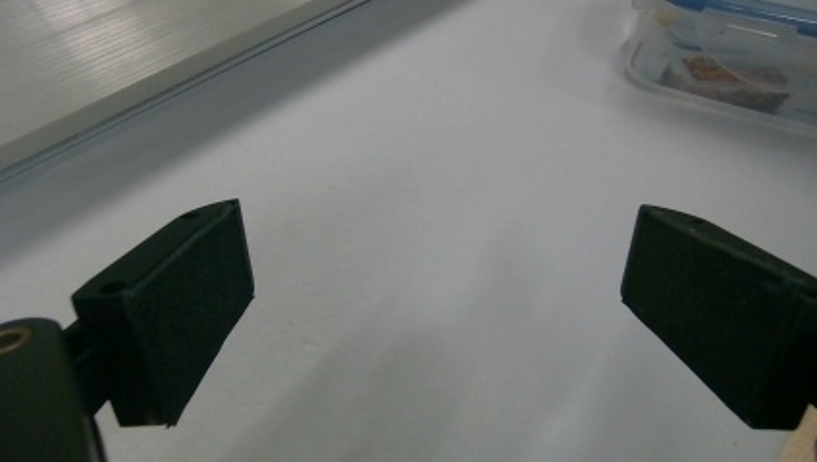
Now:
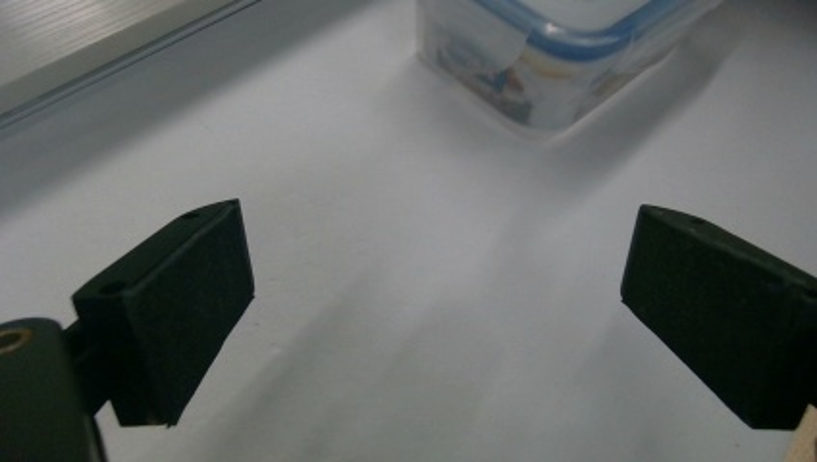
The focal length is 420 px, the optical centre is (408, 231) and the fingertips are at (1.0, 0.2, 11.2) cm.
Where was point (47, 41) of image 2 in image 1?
[110, 74]
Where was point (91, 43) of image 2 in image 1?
[149, 74]
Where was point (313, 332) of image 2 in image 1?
[341, 332]
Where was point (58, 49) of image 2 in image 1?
[120, 80]
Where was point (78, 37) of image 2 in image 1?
[138, 70]
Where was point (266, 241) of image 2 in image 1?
[297, 251]
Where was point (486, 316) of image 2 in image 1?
[499, 321]
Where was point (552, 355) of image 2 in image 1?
[563, 358]
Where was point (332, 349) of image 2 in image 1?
[359, 348]
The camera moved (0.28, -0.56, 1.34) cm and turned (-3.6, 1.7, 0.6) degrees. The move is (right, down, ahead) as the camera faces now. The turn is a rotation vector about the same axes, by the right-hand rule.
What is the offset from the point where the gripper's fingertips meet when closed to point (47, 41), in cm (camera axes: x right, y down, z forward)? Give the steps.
In image 1: (110, 74)
Lens distortion: small
Without the rotation = (110, 74) rotated by (3.6, -1.7, -0.6) degrees = (81, 43)
Disparity in x = 81 - 47 = 34 px
Pixels from centre = 81 - 408 = -327 px
Depth = (focal length * move right - pixels from centre * move ahead) / disparity = (420 * 0.28 - (-327) * 1.34) / 34 = (117.6 - (-438.18)) / 34 = 555.78 / 34 = 16.3 cm
Right of the camera ~ -14.2 cm
Down from the camera ~ -7.5 cm
From the fingertips = (right, down, depth) - fingertips = (-14.2, -7.5, 16.3) - (1.0, 0.2, 11.2) = (-15.2, -7.7, 5.1) cm
Between the fingers? no
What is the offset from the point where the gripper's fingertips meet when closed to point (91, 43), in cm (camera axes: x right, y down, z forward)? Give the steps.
In image 1: (149, 74)
Lens distortion: small
Without the rotation = (149, 74) rotated by (3.6, -1.7, -0.6) degrees = (122, 43)
Disparity in x = 122 - 91 = 31 px
Pixels from centre = 122 - 408 = -286 px
Depth = (focal length * move right - pixels from centre * move ahead) / disparity = (420 * 0.28 - (-286) * 1.34) / 31 = (117.6 - (-383.24)) / 31 = 500.84 / 31 = 16.2 cm
Right of the camera ~ -12.4 cm
Down from the camera ~ -7.4 cm
From the fingertips = (right, down, depth) - fingertips = (-12.4, -7.4, 16.2) - (1.0, 0.2, 11.2) = (-13.4, -7.6, 5.0) cm
Between the fingers? no
